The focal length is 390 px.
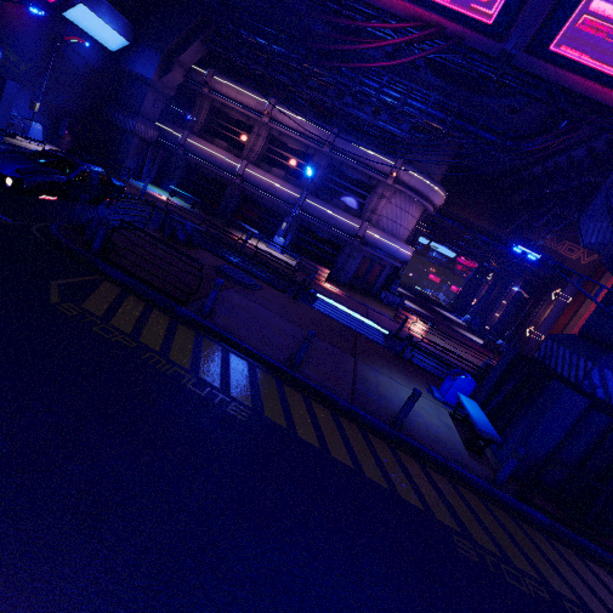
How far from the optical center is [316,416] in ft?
28.2

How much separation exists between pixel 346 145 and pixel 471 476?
22.7 m

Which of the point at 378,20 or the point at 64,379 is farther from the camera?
the point at 378,20

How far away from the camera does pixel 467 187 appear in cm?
3418

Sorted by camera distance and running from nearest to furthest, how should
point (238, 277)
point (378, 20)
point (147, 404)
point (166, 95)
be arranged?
point (147, 404) < point (378, 20) < point (238, 277) < point (166, 95)

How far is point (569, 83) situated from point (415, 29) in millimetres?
5026

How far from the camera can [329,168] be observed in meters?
28.0

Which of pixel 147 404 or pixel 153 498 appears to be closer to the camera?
pixel 153 498

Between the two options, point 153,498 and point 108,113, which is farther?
point 108,113

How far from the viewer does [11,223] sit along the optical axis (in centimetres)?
973

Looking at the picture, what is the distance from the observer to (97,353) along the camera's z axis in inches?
260

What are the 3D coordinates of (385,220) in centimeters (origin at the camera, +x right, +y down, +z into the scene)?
(551, -620, 2808)

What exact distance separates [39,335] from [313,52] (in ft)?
62.1

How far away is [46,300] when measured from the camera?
23.9 ft

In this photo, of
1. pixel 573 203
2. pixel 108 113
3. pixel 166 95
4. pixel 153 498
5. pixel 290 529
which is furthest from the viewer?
pixel 166 95

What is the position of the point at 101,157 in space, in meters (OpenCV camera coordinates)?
(-13.97, -10.14, 25.08)

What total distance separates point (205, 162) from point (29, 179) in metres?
18.8

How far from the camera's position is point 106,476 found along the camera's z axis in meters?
4.54

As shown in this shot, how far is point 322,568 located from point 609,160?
22.3m

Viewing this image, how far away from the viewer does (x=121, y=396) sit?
595 cm

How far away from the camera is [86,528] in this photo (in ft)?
12.8

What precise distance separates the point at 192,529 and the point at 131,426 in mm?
1757

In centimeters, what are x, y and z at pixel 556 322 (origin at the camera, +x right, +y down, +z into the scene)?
(2130, 128, 3514)
